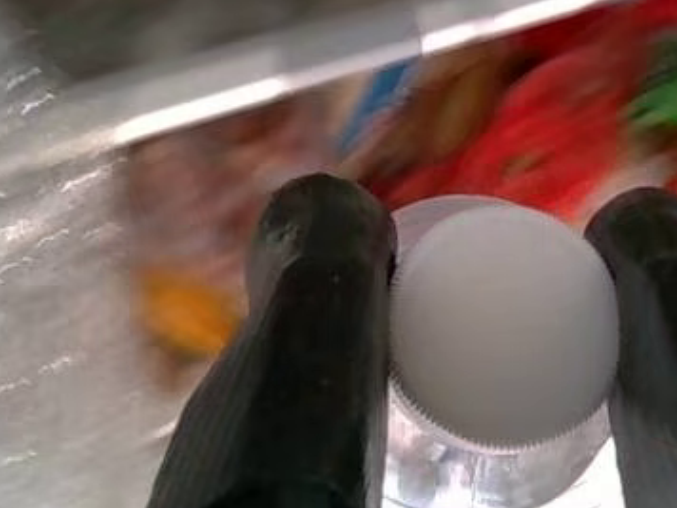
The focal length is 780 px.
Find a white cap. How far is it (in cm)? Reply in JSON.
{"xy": [502, 297], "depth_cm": 8.8}
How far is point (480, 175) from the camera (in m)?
0.487
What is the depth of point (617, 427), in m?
0.086
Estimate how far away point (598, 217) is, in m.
0.100
